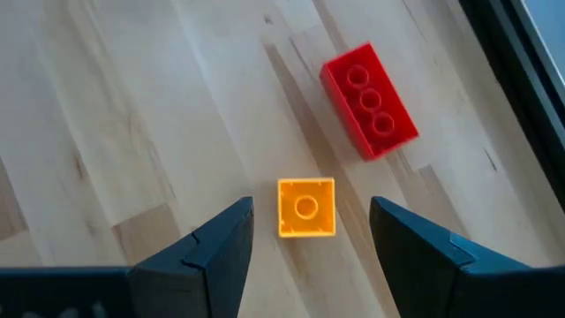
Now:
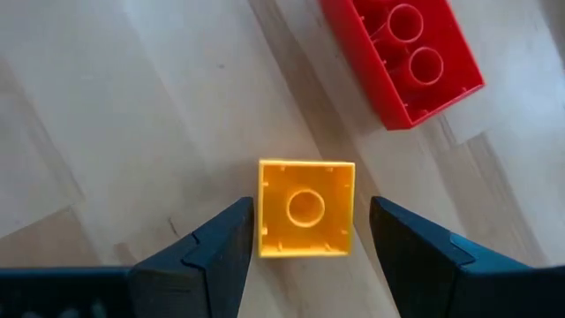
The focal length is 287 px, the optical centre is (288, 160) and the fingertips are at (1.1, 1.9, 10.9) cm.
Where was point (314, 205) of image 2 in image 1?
[311, 205]
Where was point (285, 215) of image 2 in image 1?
[294, 212]
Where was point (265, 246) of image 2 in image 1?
[283, 231]
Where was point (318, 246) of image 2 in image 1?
[315, 229]
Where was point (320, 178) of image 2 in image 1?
[314, 189]
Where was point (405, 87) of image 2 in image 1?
[372, 136]
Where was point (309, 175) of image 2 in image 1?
[307, 187]
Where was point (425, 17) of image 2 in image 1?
[381, 96]
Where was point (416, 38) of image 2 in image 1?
[377, 108]
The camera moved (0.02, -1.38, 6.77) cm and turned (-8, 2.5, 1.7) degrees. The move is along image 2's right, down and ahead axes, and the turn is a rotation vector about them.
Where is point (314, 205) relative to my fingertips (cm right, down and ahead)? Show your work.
Match in image 1: (311, 205)
Lens distortion: small
With the camera's turn undone = (311, 205) rotated by (8, -2.5, -1.7) degrees = (299, 164)
Shift in y = 164 - 205 = -41 px
Pixels from centre = 164 - 160 = 4 px
Depth = (focal length * move down - pixels from centre * move ahead) / shift = (287 * (-1.38) - 4 * 6.77) / (-41) = (-396.06 - 27.08) / (-41) = -423.14 / (-41) = 10.3 cm
Right of the camera = (x - centre x) * depth / focal length = (314 - 288) * 10.3 / 287 = 0.9 cm
Down from the camera = (y - centre y) * depth / focal length = (205 - 160) * 10.3 / 287 = 1.6 cm
From the fingertips = (right, down, depth) - fingertips = (0.9, 1.6, 10.3) - (1.1, 1.9, 10.9) = (-0.2, -0.3, -0.6) cm
Between the fingers? yes
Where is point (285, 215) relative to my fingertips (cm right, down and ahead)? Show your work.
Match in image 1: (294, 212)
Lens distortion: small
With the camera's turn undone = (294, 212) rotated by (8, -2.5, -1.7) degrees = (282, 171)
Shift in y = 171 - 215 = -44 px
Pixels from centre = 171 - 160 = 11 px
Depth = (focal length * move down - pixels from centre * move ahead) / shift = (287 * (-1.38) - 11 * 6.77) / (-44) = (-396.06 - 74.47) / (-44) = -470.53 / (-44) = 10.7 cm
Right of the camera = (x - centre x) * depth / focal length = (285 - 288) * 10.7 / 287 = -0.1 cm
Down from the camera = (y - centre y) * depth / focal length = (215 - 160) * 10.7 / 287 = 2.1 cm
From the fingertips = (right, down, depth) - fingertips = (-0.1, 2.1, 10.7) - (1.1, 1.9, 10.9) = (-1.2, 0.2, -0.2) cm
Between the fingers? yes
